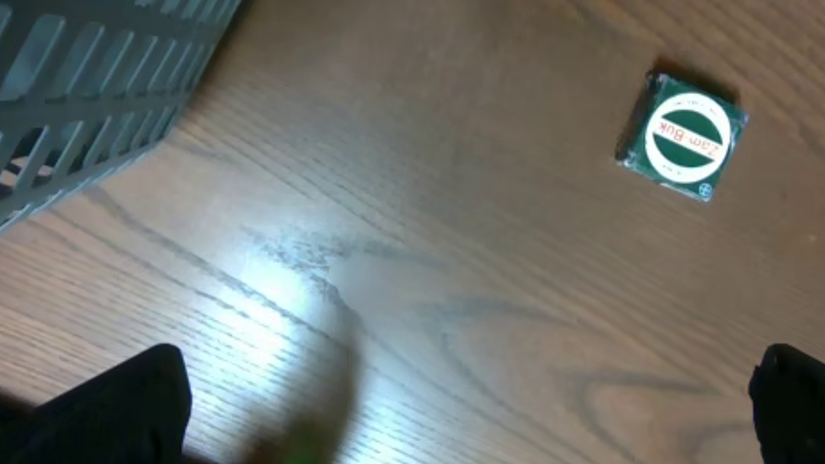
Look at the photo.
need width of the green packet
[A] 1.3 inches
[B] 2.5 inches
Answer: B
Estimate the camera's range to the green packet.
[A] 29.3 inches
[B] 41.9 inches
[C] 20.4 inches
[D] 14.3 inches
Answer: D
